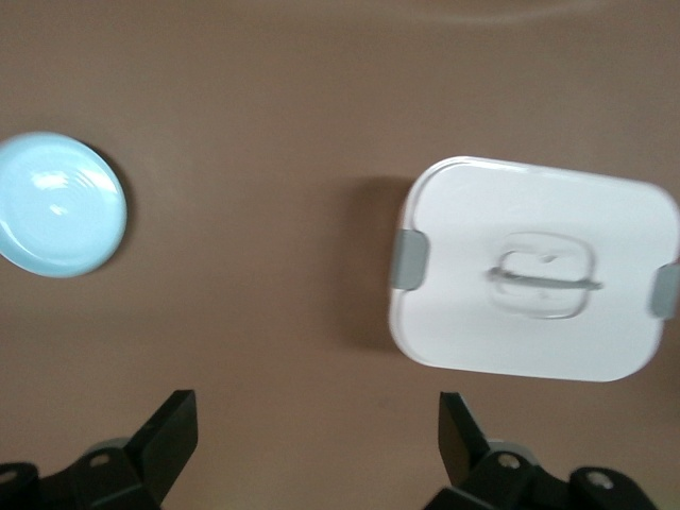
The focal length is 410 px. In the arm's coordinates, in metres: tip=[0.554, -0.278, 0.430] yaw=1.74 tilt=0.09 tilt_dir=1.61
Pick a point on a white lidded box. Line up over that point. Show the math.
White lidded box: pixel (537, 271)
Spot straight below the gripper: (309, 273)
Offset right in the image ~ 0.256 m
Offset up in the image ~ 0.014 m
Image right, in the arm's axes = (cos(yaw), sin(yaw)) = (cos(1.74), sin(1.74)) = (-0.168, 0.986)
Image up, in the arm's axes = (-sin(yaw), cos(yaw)) = (-0.986, -0.168)
Move = offset right * image right + offset up * image up = 0.256 * (-0.168, 0.986) + 0.014 * (-0.986, -0.168) = (-0.057, 0.250) m
Goal = tip + move = (0.554, -0.278) + (-0.057, 0.250) = (0.497, -0.028) m
Distance to move = sqrt((-0.057)**2 + 0.250**2) = 0.256 m
Lined up before the move (within 0.02 m)? 0.256 >= 0.02, so no
